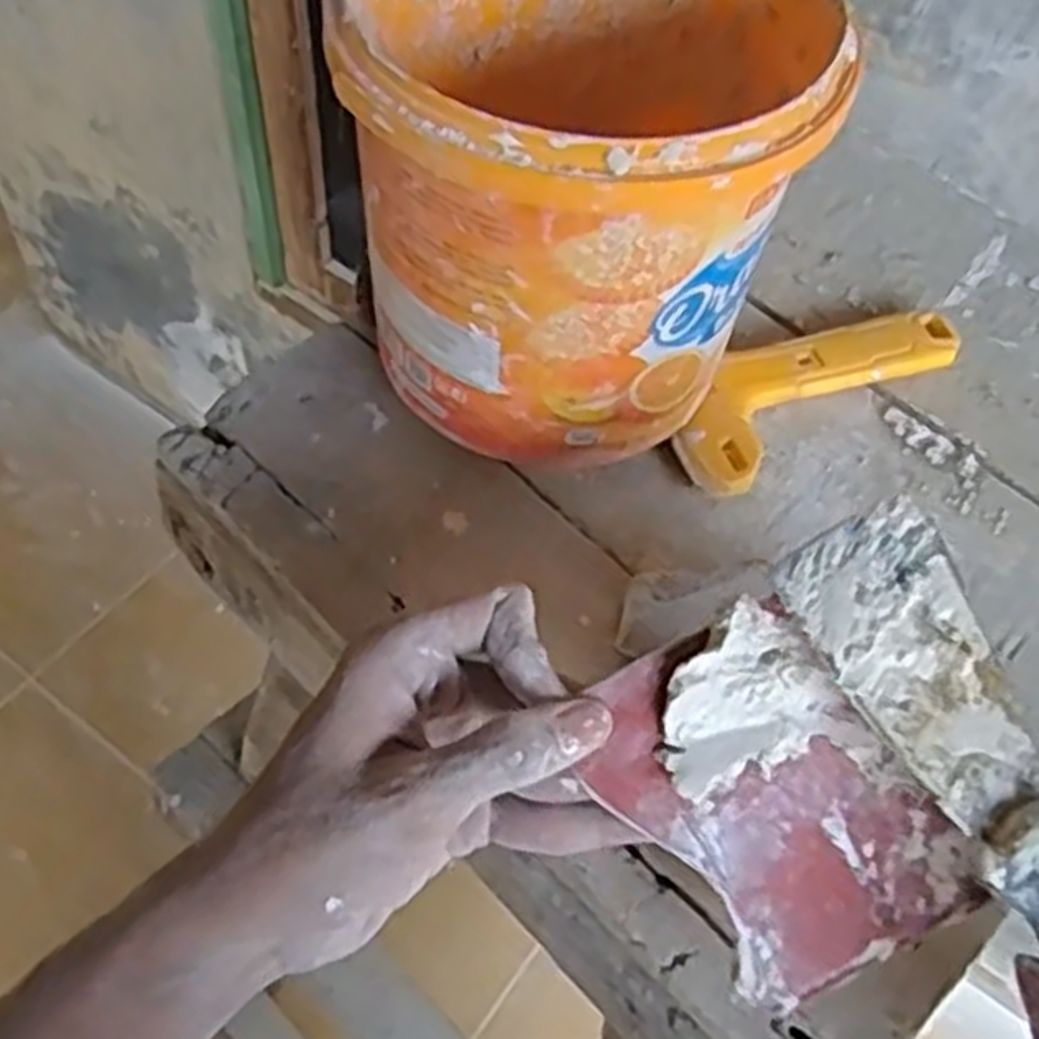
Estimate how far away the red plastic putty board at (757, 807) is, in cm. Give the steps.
Endpoints: (651, 653), (887, 958)
Actual span ≈ 10.8 cm
Span in the image = √((887 - 651)² + (958 - 653)²) = 386 px
Focal length ≈ 1100 px
Distance from the camera = focal length × actual span / span in the image = 1100 × 10.8 / 386 = 30.8 cm
